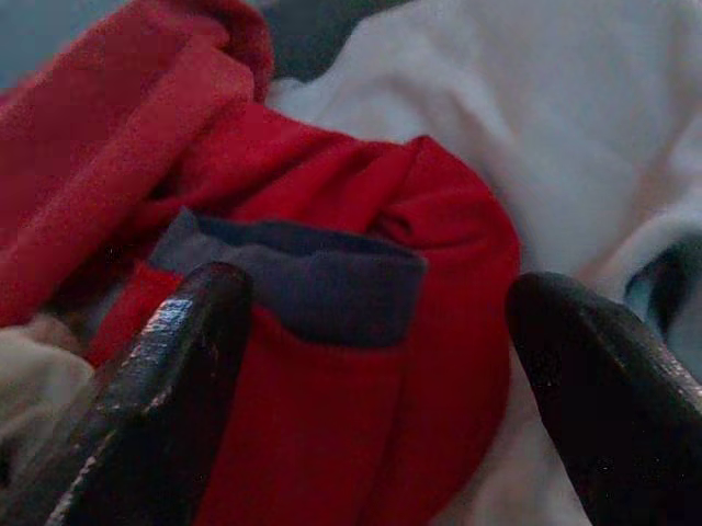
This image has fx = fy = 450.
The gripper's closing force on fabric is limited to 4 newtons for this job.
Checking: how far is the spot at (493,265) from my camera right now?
Around 0.117 m.
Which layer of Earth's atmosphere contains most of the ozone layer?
Most of the ozone layer is in the stratosphere.
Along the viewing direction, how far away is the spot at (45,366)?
Around 0.093 m.
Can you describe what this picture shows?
Two dark gripper fingers reach over a pile of crumpled fabric, including a red piece with a dark blue-grey band and some pale cloth.
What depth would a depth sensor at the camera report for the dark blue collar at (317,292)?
Around 0.107 m.
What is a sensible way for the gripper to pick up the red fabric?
Pinch a raised fold gently and lift slowly so that it doesn't snag or drag the other fabric along.
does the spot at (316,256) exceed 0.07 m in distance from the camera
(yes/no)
Yes.
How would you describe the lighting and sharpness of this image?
Dim and somewhat blurry.
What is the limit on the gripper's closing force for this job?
The closing force is limited to 4 newtons.
